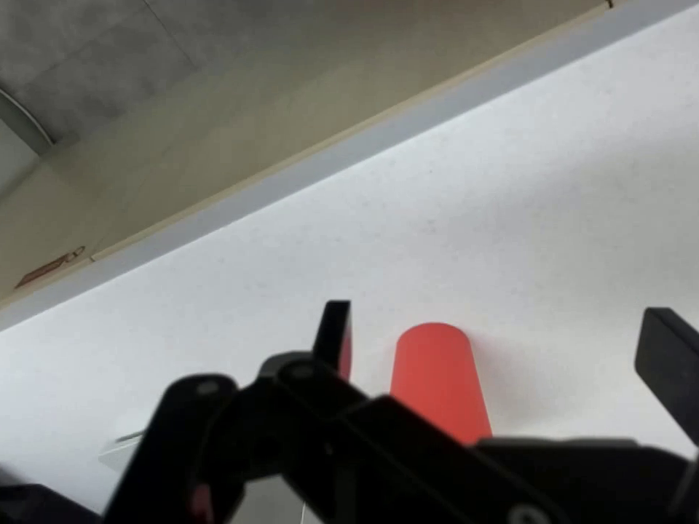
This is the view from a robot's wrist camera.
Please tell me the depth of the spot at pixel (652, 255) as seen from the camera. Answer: 35.3 centimeters, roughly.
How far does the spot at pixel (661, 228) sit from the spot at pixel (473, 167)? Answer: Looks like 13.6 centimeters.
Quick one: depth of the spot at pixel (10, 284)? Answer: 61.0 centimeters, roughly.
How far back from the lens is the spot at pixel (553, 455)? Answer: I'd say 9.0 centimeters.
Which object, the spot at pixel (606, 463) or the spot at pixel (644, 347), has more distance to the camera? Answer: The spot at pixel (644, 347), by depth.
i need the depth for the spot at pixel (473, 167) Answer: About 32.4 centimeters.
